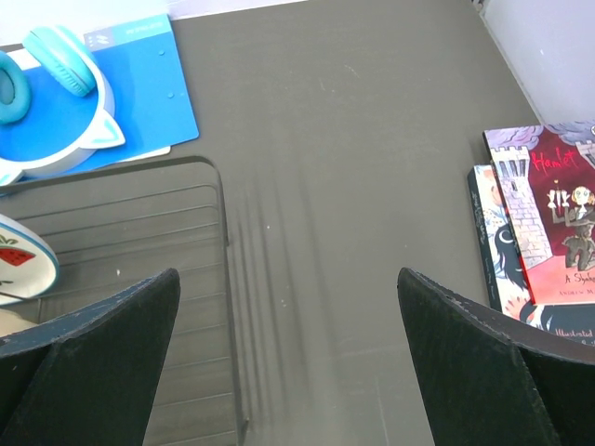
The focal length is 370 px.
Pixel [206, 426] lies at roughly 32.5 cm from the camera.
For pixel [255, 267] versus pixel [25, 112], the deeper object is pixel [25, 112].
Pixel [207, 208] appears at a camera distance of 41.8 cm.
The vector from pixel [25, 112] to pixel [410, 412] has a length of 58.4 cm.
The distance separating pixel [255, 267] and pixel [207, 208] is roughly 9.2 cm.
In this image, the depth of pixel [162, 422] is roughly 32.8 cm.
Seen from the camera, pixel [117, 124] lies at a depth of 43.2 cm.
